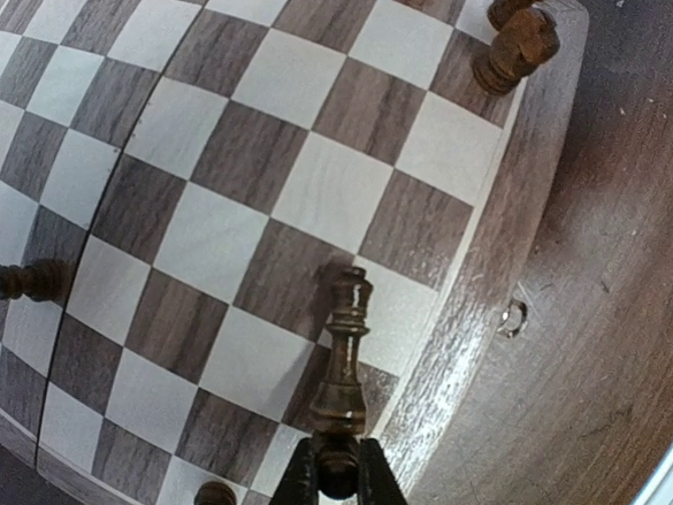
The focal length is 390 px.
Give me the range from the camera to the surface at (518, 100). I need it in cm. 12.4 cm
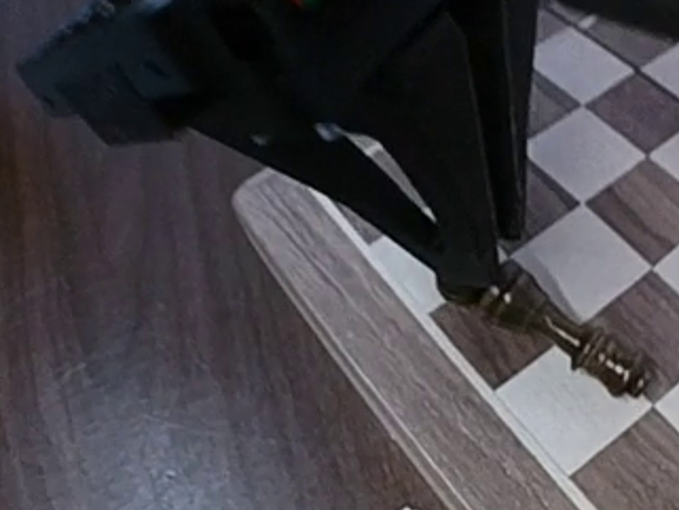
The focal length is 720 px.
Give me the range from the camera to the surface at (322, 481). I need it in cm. 20.5 cm
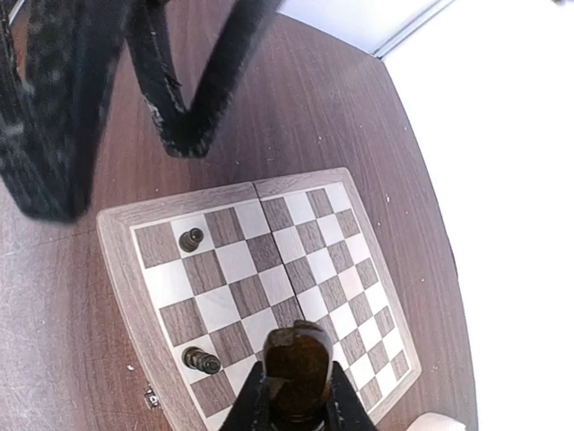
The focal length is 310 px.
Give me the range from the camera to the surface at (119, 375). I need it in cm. 18.3 cm
